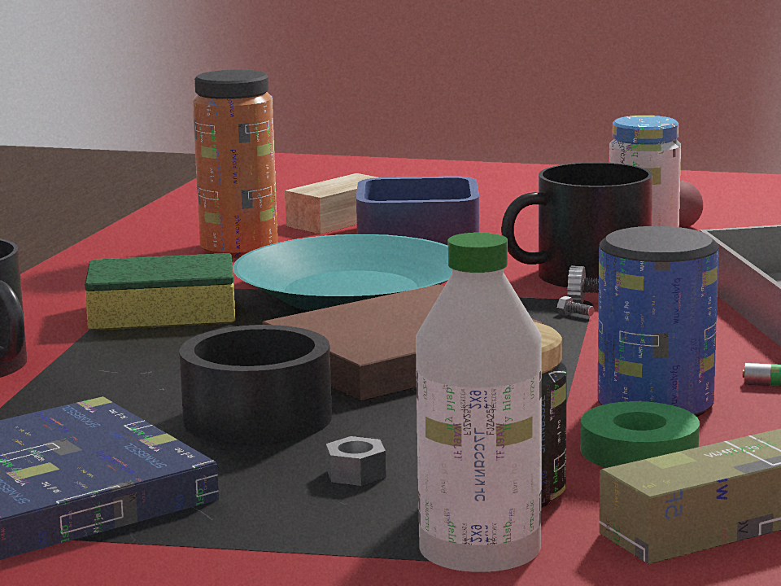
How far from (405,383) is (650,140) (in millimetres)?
421

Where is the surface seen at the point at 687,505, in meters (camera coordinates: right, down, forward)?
(0.153, 0.109, 0.933)

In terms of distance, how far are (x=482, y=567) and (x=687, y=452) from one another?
137 mm

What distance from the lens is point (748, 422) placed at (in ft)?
3.700

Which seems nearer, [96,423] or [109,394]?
[96,423]

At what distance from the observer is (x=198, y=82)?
1.506 metres

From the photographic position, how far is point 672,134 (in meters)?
1.519

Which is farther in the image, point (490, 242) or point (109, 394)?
point (109, 394)

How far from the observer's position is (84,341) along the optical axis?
131.7 centimetres

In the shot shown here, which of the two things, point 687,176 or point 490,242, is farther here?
point 687,176

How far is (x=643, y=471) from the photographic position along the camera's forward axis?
95.4 cm

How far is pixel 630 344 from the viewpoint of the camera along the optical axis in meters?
1.119

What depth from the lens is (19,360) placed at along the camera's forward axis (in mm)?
1257

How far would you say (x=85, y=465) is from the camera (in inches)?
40.08

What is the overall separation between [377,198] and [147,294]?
34.2cm

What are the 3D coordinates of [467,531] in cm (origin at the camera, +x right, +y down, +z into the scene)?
(3.9, 12.1, 92.1)

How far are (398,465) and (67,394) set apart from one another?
10.24 inches
